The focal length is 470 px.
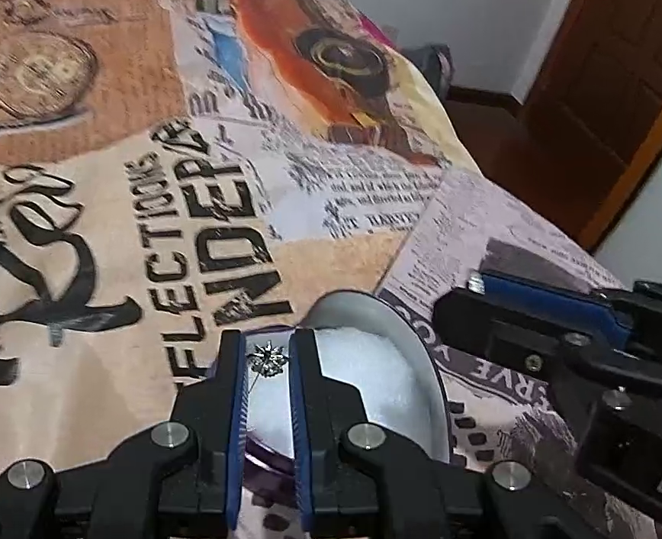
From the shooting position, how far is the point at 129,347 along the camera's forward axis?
188 mm

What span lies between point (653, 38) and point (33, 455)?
6.732 feet

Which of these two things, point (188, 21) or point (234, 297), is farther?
point (188, 21)

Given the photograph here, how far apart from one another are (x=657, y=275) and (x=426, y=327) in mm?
1089

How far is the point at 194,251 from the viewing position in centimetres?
23.8

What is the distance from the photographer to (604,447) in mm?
83

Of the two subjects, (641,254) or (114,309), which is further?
(641,254)

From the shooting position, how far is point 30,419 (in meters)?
0.155

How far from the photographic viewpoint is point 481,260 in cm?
31.5

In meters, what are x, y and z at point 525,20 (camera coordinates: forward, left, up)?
(1.769, -0.917, 1.079)

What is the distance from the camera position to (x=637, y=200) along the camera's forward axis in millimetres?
1058

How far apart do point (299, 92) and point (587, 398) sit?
547mm

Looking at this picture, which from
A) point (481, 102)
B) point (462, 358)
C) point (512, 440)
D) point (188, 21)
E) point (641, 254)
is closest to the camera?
point (512, 440)

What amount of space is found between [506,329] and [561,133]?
6.820 feet

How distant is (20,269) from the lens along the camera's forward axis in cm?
21.6

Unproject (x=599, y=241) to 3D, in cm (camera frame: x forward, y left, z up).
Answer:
(118.4, -77.5, 6.2)

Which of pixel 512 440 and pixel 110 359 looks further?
pixel 512 440

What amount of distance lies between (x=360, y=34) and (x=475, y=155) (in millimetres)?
1202

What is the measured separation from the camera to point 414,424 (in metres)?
0.184

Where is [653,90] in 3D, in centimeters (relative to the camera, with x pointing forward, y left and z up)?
(139.4, -127.1, 63.5)

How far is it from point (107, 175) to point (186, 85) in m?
0.209

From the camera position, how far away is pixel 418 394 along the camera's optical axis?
7.66 inches

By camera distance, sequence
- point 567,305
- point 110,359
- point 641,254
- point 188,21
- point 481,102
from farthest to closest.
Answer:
point 481,102 → point 641,254 → point 188,21 → point 110,359 → point 567,305
